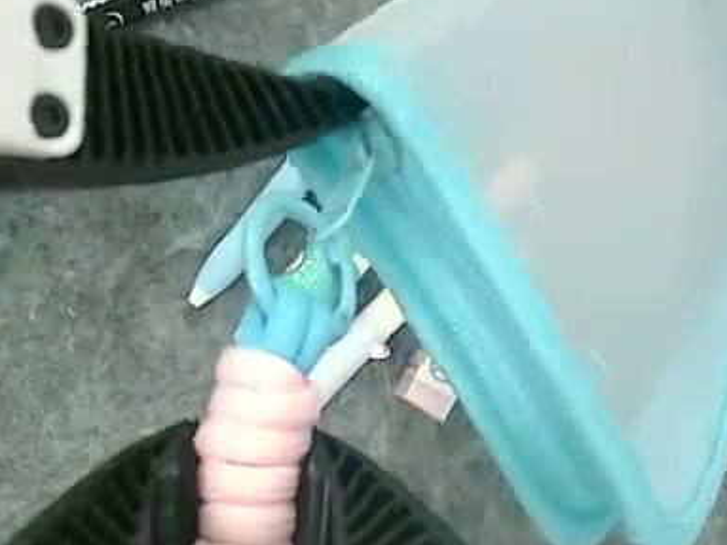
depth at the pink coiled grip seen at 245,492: 0.124 meters
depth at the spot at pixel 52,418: 0.255 meters
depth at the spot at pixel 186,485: 0.122 meters
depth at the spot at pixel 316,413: 0.134 meters
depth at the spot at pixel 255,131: 0.150 meters
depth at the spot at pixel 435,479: 0.280 meters
